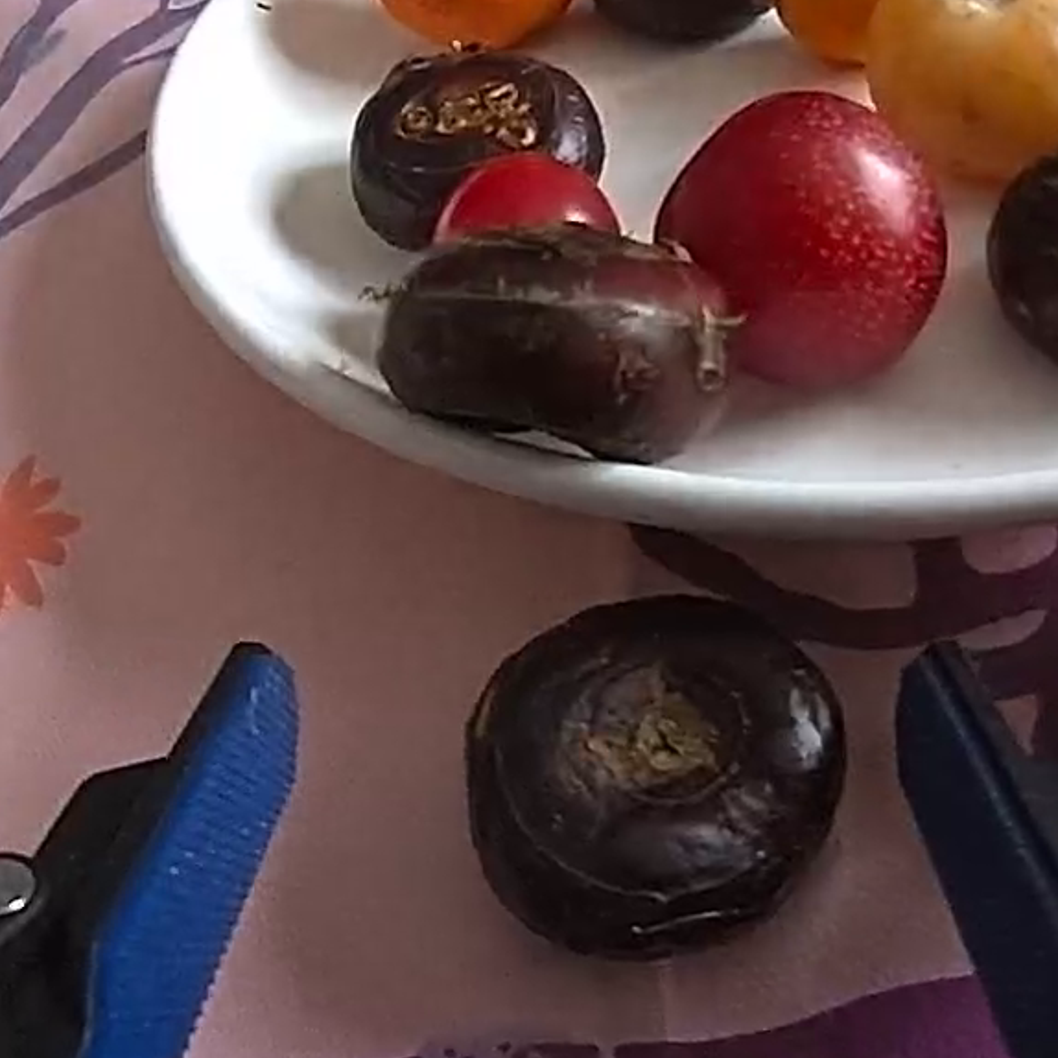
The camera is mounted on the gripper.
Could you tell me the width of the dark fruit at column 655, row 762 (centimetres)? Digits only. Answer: 4.0
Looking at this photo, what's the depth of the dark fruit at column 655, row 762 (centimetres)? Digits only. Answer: 11.4
